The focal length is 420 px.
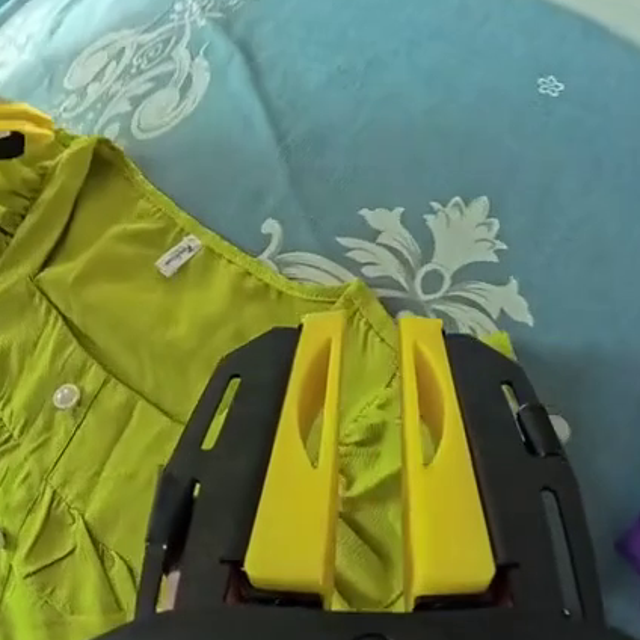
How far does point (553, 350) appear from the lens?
0.923 ft

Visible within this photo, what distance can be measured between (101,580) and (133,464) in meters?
0.10

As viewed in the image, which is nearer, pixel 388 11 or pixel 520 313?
pixel 520 313

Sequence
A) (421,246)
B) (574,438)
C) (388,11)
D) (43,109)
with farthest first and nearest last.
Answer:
(43,109) > (388,11) > (421,246) > (574,438)

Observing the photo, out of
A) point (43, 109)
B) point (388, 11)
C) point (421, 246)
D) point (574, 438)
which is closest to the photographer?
point (574, 438)

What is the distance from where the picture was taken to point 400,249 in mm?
326

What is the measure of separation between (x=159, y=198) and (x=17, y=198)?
187mm

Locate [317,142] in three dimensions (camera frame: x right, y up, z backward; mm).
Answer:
(-5, 163, -373)

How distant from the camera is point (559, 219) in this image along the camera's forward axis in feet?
1.01

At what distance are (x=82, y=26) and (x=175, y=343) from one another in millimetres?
632

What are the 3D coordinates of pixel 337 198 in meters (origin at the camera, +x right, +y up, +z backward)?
(0.014, 0.103, -0.351)

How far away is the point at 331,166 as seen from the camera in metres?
0.36

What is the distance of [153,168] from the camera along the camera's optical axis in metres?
0.41

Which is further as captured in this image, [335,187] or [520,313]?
[335,187]

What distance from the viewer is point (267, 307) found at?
1.068 feet

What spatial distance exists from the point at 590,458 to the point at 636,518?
5.9cm

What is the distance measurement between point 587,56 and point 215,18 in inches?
18.13

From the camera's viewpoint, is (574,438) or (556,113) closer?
(574,438)

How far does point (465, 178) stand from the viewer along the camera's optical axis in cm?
33.4

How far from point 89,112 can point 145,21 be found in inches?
7.07

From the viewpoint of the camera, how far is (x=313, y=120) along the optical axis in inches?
15.09

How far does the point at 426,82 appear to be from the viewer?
0.37 metres

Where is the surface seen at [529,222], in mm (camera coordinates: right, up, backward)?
(169, 81, -312)
